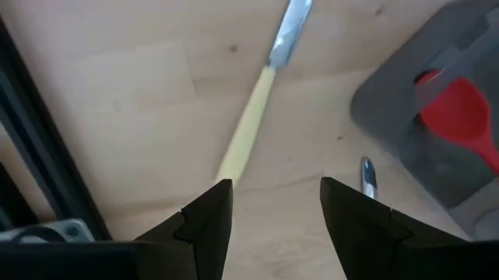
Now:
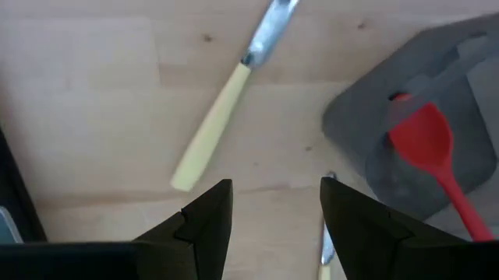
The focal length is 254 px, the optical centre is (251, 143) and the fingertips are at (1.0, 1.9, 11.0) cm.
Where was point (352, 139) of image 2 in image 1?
[383, 124]
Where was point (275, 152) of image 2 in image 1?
[308, 145]
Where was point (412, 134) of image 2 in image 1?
[444, 112]
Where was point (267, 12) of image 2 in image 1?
[285, 14]
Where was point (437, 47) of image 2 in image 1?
[462, 20]
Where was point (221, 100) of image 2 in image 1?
[252, 103]
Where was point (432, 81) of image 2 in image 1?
[461, 54]
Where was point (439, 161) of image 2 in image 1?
[477, 135]
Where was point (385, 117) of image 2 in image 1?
[413, 98]
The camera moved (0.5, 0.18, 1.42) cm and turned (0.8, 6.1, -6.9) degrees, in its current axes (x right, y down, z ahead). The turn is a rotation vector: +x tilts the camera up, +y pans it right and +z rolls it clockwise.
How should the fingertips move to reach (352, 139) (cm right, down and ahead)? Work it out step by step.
In image 1: (383, 124)
Lens distortion: small
With the camera's turn undone = (383, 124) rotated by (-0.8, -6.1, 6.9) degrees = (351, 142)
Disparity in y = 142 - 139 = 3 px, too small to triangulate
Estimated depth ~ 21.1 cm
Right of the camera = (x - centre x) * depth / focal length = (352 - 251) * 21.1 / 254 = 8.4 cm
Down from the camera = (y - centre y) * depth / focal length = (139 - 143) * 21.1 / 254 = -0.3 cm
Offset = (right, down, depth) - fingertips = (8.4, -0.3, 21.1) - (1.0, 1.9, 11.0) = (7.4, -2.2, 10.1) cm
Between the fingers? no
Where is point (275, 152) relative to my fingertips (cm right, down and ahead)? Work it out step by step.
In image 1: (308, 145)
Lens distortion: small
With the camera's turn undone = (308, 145) rotated by (-0.8, -6.1, 6.9) degrees = (279, 154)
Disparity in x = 279 - 275 = 4 px, too small to triangulate
Estimated depth ~ 21.5 cm
Right of the camera = (x - centre x) * depth / focal length = (275 - 251) * 21.5 / 254 = 2.0 cm
Down from the camera = (y - centre y) * depth / focal length = (152 - 143) * 21.5 / 254 = 0.8 cm
Offset = (right, down, depth) - fingertips = (2.0, 0.8, 21.5) - (1.0, 1.9, 11.0) = (1.0, -1.1, 10.5) cm
Between the fingers? no
